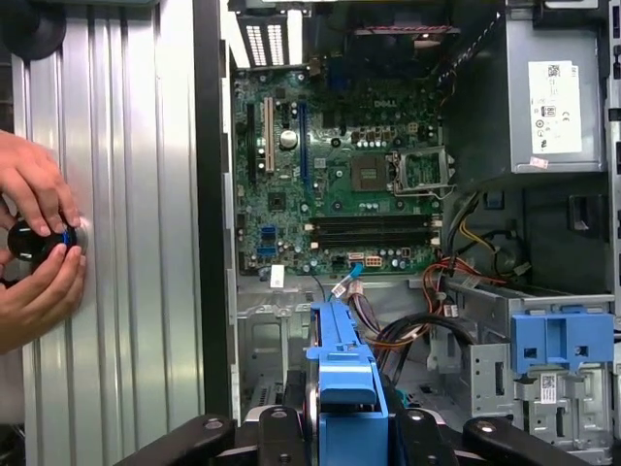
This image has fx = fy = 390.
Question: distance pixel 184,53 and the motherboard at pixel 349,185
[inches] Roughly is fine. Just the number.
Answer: 10

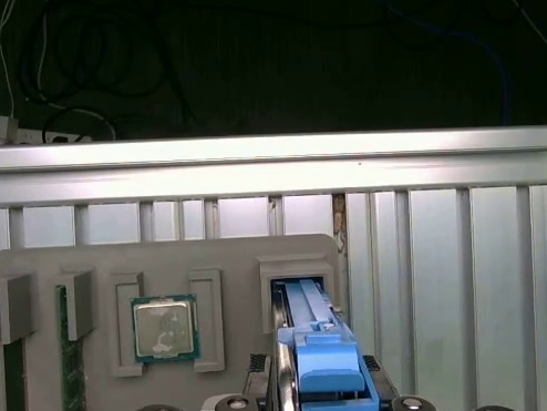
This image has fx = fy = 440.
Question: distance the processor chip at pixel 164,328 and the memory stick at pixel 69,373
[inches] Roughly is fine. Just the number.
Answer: 2

